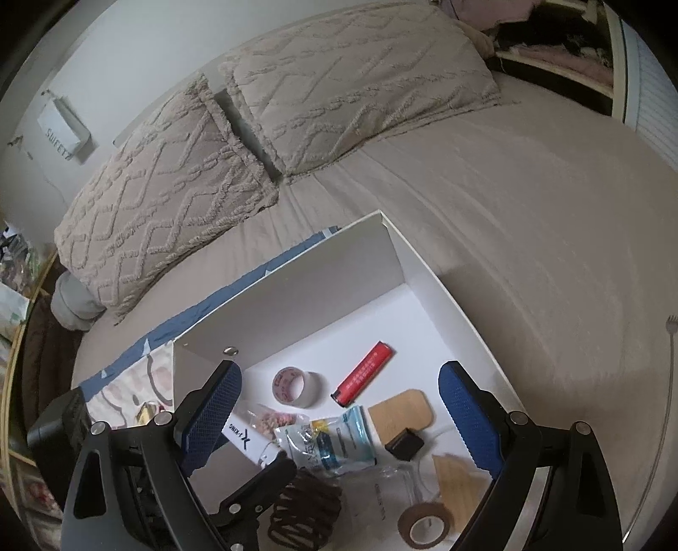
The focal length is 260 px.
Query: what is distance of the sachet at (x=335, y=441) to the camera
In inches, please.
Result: about 8.8 in
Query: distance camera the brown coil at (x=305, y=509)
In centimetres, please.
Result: about 16.7 cm
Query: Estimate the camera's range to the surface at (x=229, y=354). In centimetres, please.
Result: about 29.2 cm
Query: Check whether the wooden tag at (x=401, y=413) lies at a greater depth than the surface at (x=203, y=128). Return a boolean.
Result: false
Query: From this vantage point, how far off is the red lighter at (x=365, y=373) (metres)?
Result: about 0.253 m
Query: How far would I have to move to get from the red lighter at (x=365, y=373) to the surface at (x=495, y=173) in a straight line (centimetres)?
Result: about 38.2 cm
